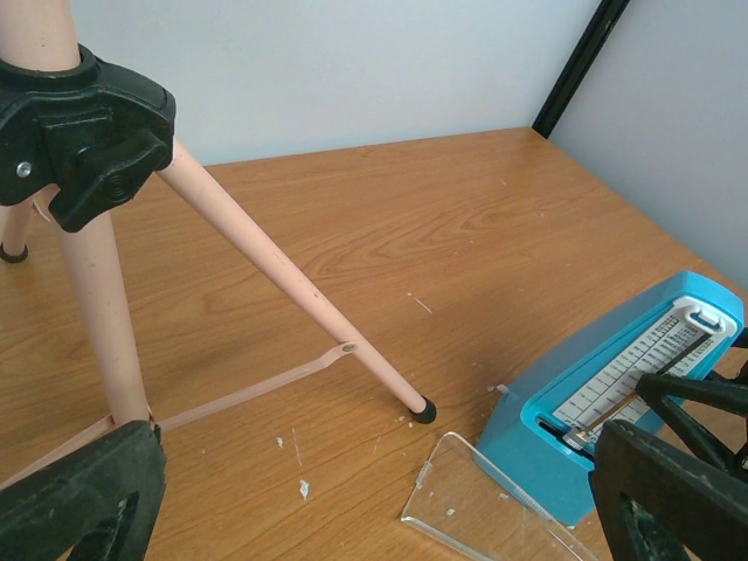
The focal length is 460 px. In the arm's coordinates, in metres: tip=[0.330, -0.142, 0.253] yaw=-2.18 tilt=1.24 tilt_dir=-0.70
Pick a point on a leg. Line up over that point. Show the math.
Leg: pixel (185, 175)
Going straight down, the gripper lands: below the picture
Offset right in the picture ≈ -0.066 m
Offset up in the picture ≈ 0.094 m
Picture right, in the arm's axes = (cos(yaw), sin(yaw)) = (cos(-2.18), sin(-2.18)) = (-0.572, -0.820)
Picture up, in the arm's axes = (-sin(yaw), cos(yaw)) = (0.820, -0.572)
Move = offset right * picture right + offset up * picture up = -0.066 * (-0.572, -0.820) + 0.094 * (0.820, -0.572) = (0.115, 0.000) m
New position = tip + move = (0.330, -0.142) + (0.115, 0.000) = (0.445, -0.142) m
Distance to move = sqrt(0.115^2 + 0.000^2) = 0.115 m
Lined up before moving (within 0.02 m)? 0.115 >= 0.02, so no
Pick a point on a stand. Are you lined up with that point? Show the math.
Stand: pixel (89, 125)
Going straight down, the gripper lands: below the picture
Offset right in the picture ≈ -0.087 m
Offset up in the picture ≈ 0.078 m
Picture right, in the arm's axes = (cos(yaw), sin(yaw)) = (cos(-2.18), sin(-2.18)) = (-0.572, -0.820)
Picture up, in the arm's axes = (-sin(yaw), cos(yaw)) = (0.820, -0.572)
Move = offset right * picture right + offset up * picture up = -0.087 * (-0.572, -0.820) + 0.078 * (0.820, -0.572) = (0.114, 0.027) m
New position = tip + move = (0.330, -0.142) + (0.114, 0.027) = (0.444, -0.115) m
Distance to move = sqrt(0.114^2 + 0.027^2) = 0.117 m
Lined up (within 0.02 m)? 0.117 >= 0.02, so no
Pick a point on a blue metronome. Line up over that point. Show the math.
Blue metronome: pixel (673, 330)
Going straight down, the gripper lands: below the picture
Offset right in the picture ≈ 0.195 m
Offset up in the picture ≈ 0.126 m
Picture right, in the arm's axes = (cos(yaw), sin(yaw)) = (cos(-2.18), sin(-2.18)) = (-0.572, -0.820)
Picture up, in the arm's axes = (-sin(yaw), cos(yaw)) = (0.820, -0.572)
Move = offset right * picture right + offset up * picture up = 0.195 * (-0.572, -0.820) + 0.126 * (0.820, -0.572) = (-0.008, -0.232) m
New position = tip + move = (0.330, -0.142) + (-0.008, -0.232) = (0.322, -0.374) m
Distance to move = sqrt((-0.008)^2 + (-0.232)^2) = 0.232 m
Lined up before moving (within 0.02 m)? 0.232 >= 0.02, so no
